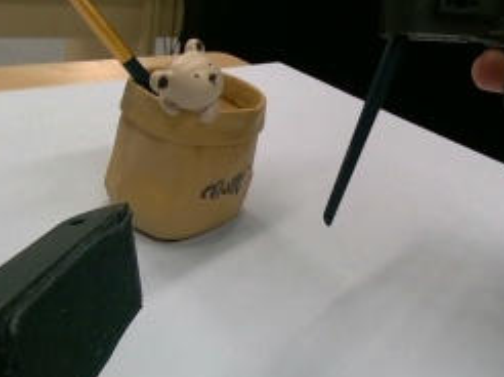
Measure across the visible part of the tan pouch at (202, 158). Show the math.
Physical span ≈ 7.5 cm
Edges: (115, 140), (251, 168)
Span in pixels = sqrt((251 - 115)^2 + (168 - 140)^2) = 139 px
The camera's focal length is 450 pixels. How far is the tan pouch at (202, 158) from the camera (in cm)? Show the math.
Distance = focal length * physical span / span in pixels = 450 * 7.5 / 139 = 24.3 cm
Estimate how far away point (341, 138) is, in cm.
44.9
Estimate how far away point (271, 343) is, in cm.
20.8
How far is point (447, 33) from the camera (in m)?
0.18
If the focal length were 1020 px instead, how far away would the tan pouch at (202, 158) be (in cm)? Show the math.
Distance = focal length * physical span / span in pixels = 1020 * 7.5 / 139 = 55.0 cm
